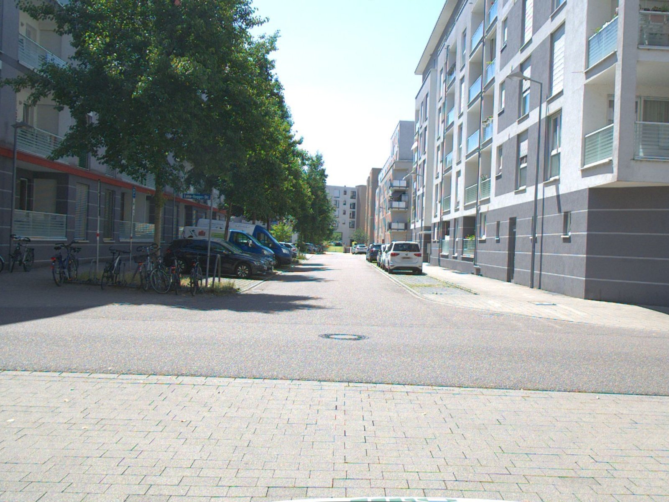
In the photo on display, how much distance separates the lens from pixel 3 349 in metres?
8.50

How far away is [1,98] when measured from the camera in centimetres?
2201

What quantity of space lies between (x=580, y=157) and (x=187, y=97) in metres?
11.7

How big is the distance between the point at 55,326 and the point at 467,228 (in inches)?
1241

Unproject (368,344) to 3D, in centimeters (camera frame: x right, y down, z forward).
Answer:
(48, 126, 956)

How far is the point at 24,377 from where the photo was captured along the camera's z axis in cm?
694

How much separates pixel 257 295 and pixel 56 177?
12.7 meters

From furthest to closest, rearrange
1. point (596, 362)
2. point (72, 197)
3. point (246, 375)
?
point (72, 197) > point (596, 362) > point (246, 375)

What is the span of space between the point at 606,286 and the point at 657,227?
6.78 feet

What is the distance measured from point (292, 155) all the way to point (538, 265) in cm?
2353

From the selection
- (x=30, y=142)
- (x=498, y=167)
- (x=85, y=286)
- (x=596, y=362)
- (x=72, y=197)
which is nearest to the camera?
(x=596, y=362)

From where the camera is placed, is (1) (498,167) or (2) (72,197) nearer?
(2) (72,197)

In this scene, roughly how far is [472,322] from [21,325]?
796 centimetres

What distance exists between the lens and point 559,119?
22833 millimetres

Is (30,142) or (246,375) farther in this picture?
(30,142)

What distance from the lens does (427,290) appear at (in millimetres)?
21707

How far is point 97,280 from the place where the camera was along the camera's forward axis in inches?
794

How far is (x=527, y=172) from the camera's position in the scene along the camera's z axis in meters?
26.0

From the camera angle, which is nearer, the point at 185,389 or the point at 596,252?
the point at 185,389

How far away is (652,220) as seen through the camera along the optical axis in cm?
1811

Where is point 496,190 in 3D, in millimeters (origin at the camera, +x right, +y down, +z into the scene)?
(7591, -2680, 31244)

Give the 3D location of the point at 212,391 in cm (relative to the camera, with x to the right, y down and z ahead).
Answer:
(-118, 131, 666)

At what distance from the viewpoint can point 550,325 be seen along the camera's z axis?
13.1 metres
